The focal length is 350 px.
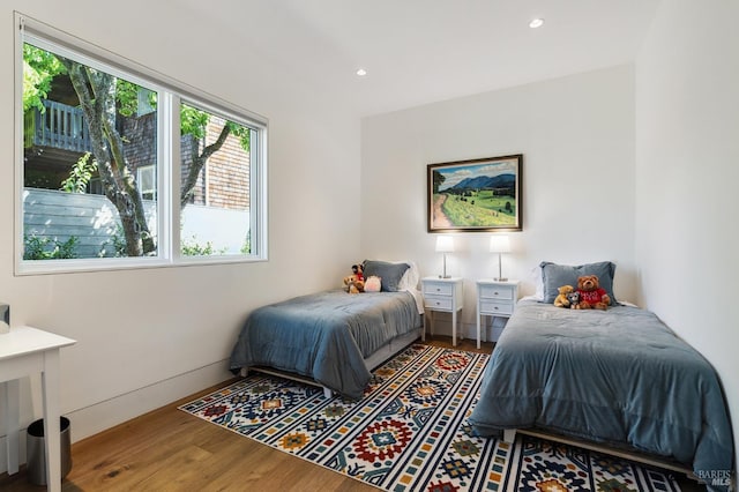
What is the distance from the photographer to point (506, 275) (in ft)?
12.5

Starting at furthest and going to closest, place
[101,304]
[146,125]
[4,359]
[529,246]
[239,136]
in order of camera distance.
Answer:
[529,246]
[239,136]
[146,125]
[101,304]
[4,359]

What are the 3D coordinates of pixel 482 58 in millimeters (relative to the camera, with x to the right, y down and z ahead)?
(1043, -1738, 3195)

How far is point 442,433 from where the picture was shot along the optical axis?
2043 mm

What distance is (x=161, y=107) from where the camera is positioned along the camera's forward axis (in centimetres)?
249

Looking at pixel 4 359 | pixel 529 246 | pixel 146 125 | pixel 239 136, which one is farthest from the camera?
pixel 529 246

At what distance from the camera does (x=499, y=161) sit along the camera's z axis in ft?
12.6

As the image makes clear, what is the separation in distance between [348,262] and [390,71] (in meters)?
2.26

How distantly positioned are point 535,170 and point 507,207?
1.56 feet

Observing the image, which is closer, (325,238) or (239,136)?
(239,136)

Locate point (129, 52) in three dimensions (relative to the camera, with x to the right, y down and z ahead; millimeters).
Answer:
(-1521, -1227, 2189)

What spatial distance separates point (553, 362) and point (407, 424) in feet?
3.10

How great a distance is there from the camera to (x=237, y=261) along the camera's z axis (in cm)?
292

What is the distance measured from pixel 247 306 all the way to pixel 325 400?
1084 mm

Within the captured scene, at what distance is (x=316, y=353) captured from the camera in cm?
249

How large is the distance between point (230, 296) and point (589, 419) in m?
2.56

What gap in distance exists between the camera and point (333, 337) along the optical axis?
2.47 meters

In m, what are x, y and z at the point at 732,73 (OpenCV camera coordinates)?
(1.57, -0.74, 1.49)

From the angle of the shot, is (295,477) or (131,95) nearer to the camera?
(295,477)

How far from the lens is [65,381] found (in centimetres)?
189

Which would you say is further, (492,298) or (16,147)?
(492,298)

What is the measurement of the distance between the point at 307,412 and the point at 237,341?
0.96 m

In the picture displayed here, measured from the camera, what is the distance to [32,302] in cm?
177
